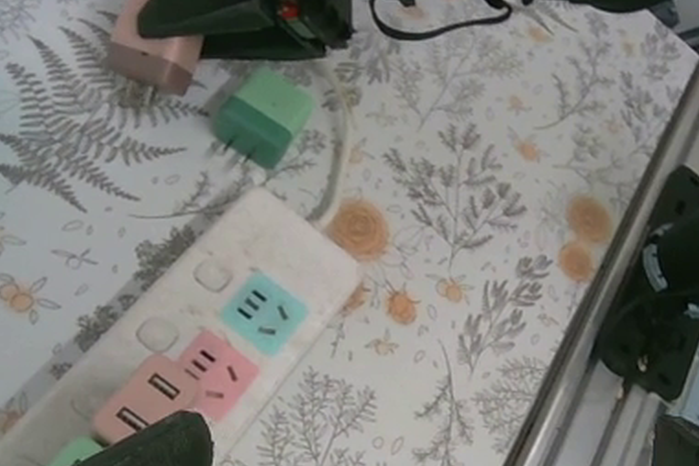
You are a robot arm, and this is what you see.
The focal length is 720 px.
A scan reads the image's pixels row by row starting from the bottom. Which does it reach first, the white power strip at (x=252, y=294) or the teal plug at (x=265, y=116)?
the white power strip
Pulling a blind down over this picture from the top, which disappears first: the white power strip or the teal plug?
the teal plug
